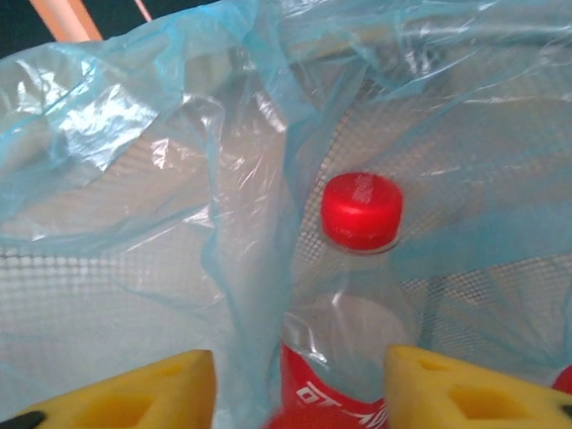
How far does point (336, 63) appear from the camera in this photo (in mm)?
116

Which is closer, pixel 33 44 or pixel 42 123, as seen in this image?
pixel 42 123

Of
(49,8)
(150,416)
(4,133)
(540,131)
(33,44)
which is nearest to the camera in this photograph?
(150,416)

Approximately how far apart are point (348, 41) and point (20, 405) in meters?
0.15

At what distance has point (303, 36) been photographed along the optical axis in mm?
114

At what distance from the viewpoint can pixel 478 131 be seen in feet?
0.42

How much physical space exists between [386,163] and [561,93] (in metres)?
0.05

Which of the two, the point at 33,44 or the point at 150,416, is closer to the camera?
the point at 150,416

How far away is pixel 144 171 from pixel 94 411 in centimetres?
6.4

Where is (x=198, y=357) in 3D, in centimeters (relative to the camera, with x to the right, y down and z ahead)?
(-1.8, 3.0, 8.3)

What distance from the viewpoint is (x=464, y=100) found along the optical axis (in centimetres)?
12.4

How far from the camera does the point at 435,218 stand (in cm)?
15.5

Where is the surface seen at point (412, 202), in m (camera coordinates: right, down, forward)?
(0.049, -0.004, 0.153)

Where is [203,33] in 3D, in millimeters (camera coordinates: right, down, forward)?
(-23, -51, 113)

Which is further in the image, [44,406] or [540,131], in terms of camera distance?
[540,131]

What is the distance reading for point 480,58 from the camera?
0.12 metres

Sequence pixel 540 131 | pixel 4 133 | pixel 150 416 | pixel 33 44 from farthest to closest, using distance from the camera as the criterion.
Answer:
pixel 33 44 > pixel 540 131 > pixel 4 133 > pixel 150 416

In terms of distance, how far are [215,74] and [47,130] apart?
0.151ft

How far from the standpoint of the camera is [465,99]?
124 mm

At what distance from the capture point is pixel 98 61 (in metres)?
0.11

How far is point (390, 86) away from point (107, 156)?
85 millimetres

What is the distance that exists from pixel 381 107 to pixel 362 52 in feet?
0.06

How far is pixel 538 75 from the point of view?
11.2 cm
